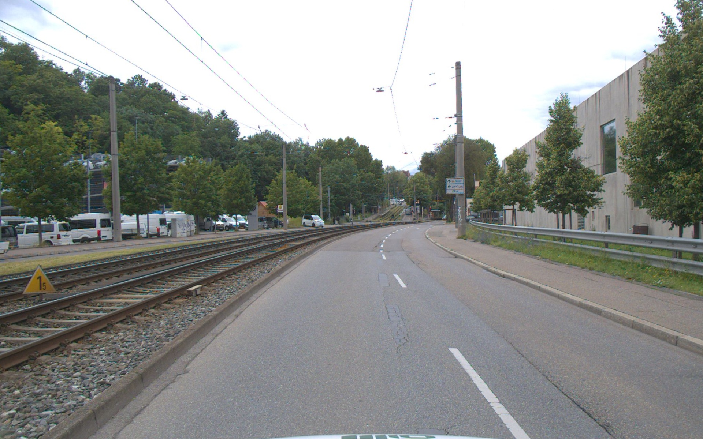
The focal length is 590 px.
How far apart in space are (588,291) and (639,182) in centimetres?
531

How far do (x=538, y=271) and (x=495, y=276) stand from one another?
116cm

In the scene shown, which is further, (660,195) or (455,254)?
(455,254)

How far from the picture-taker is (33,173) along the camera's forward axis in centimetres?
3650

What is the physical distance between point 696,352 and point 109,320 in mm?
7733

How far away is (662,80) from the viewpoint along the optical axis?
15665 millimetres

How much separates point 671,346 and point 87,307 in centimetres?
911

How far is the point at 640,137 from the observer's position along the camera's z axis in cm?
1558

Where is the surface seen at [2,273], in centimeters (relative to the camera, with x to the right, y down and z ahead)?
(-917, 143, 1525)

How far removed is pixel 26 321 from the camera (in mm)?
8919

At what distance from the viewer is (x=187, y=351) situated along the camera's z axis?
655 cm

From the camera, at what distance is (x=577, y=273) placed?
15489 millimetres

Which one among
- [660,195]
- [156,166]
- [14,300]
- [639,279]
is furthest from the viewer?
[156,166]

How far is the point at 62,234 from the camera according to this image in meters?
42.0

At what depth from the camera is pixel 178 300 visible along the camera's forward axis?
1084cm

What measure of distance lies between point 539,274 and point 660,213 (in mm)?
3302

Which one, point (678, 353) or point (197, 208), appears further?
point (197, 208)

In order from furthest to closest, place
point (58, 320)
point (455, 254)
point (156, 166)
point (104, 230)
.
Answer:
point (156, 166) → point (104, 230) → point (455, 254) → point (58, 320)

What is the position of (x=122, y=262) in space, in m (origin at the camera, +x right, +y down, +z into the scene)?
(-7.95, 1.49, 20.05)

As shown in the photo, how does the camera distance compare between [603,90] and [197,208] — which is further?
[197,208]

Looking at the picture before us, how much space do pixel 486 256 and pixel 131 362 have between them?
1813 cm

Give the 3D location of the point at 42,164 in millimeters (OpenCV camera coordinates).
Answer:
(-18901, -2922, 35502)

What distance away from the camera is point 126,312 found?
29.6 feet
